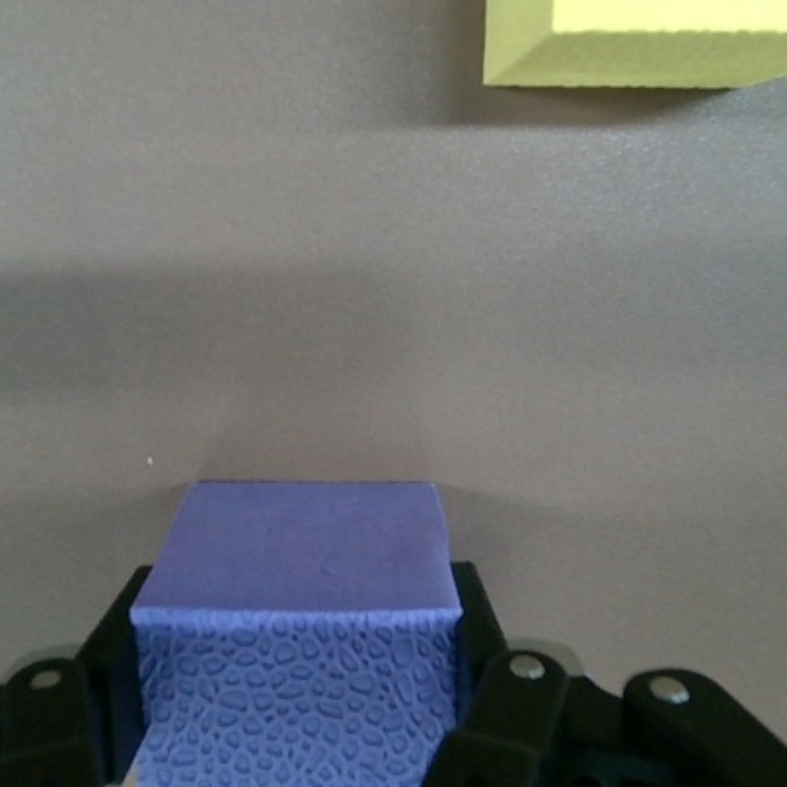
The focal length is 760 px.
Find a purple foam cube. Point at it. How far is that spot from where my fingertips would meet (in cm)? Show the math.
Where the fingertips would meet: pixel (305, 597), depth ≈ 16.4 cm
Purple foam cube: pixel (297, 610), depth ≈ 13.0 cm
Ahead = object depth − fingertip depth = 13.0 − 16.4 = -3.4 cm
Right of the fingertips ≈ 0.1 cm
Down from the fingertips ≈ -1.0 cm
Total distance = √(ahead² + right² + down²) = √((-3.4)² + 0.1² + (-1.0)²) = 3.5 cm
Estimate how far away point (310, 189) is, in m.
0.175
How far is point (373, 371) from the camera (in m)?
0.182
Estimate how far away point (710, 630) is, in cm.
19.4
